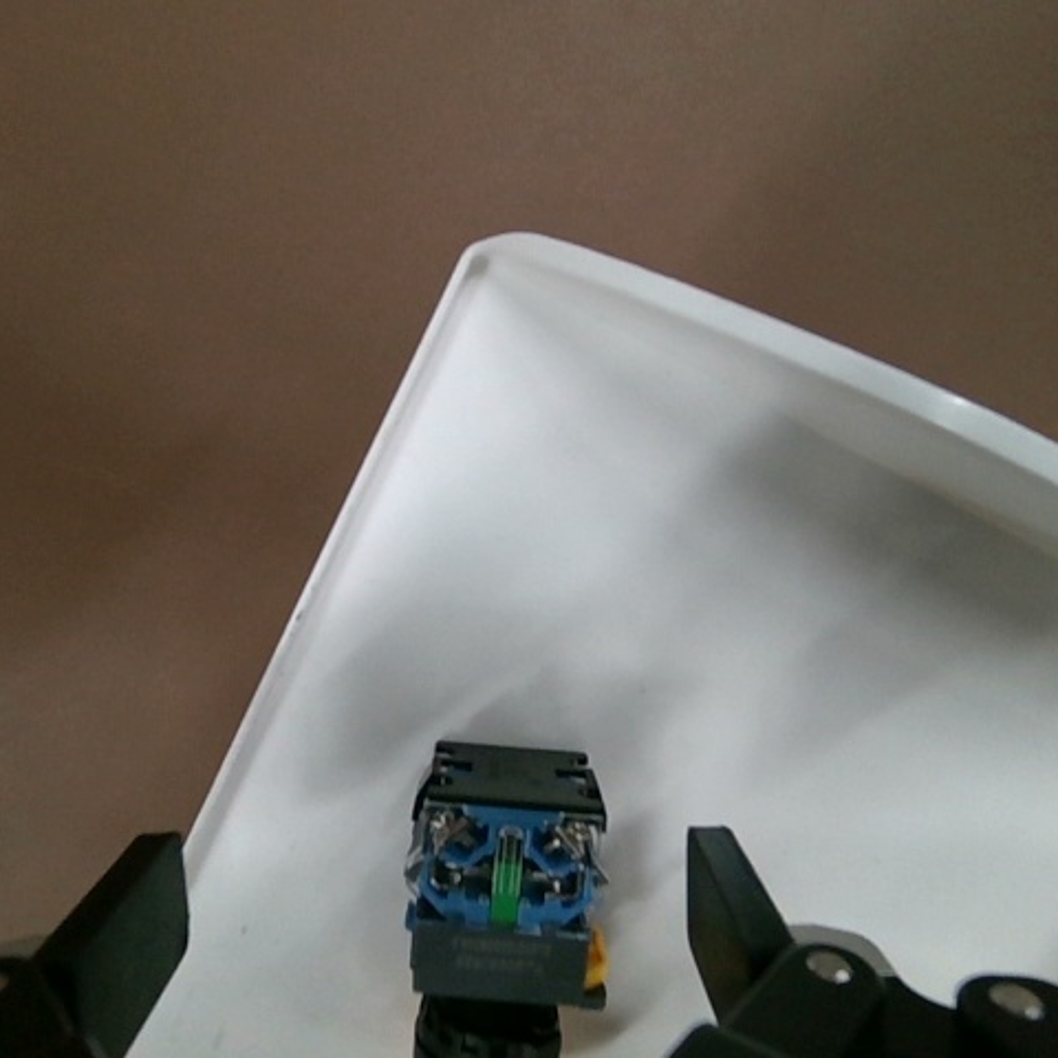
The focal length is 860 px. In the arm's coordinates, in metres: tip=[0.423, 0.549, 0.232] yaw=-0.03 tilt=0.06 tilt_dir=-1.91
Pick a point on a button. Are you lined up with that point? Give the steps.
Button: pixel (510, 895)
Spot straight below the gripper: (436, 842)
Gap right in the picture ≈ 0.014 m
Gap up in the picture ≈ -0.006 m
Picture right, in the arm's axes = (cos(yaw), sin(yaw)) = (cos(-0.03), sin(-0.03)) = (1.000, -0.030)
Picture up, in the arm's axes = (-sin(yaw), cos(yaw)) = (0.030, 1.000)
Move = gap right × picture right + gap up × picture up = 0.014 × (1.000, -0.030) + (-0.006) × (0.030, 1.000) = (0.014, -0.006) m
Target = tip + move = (0.423, 0.549) + (0.014, -0.006) = (0.437, 0.543) m
Distance to move = √(0.014² + (-0.006)²) = 0.015 m
Lined up (within 0.02 m)? 0.015 < 0.02, so yes
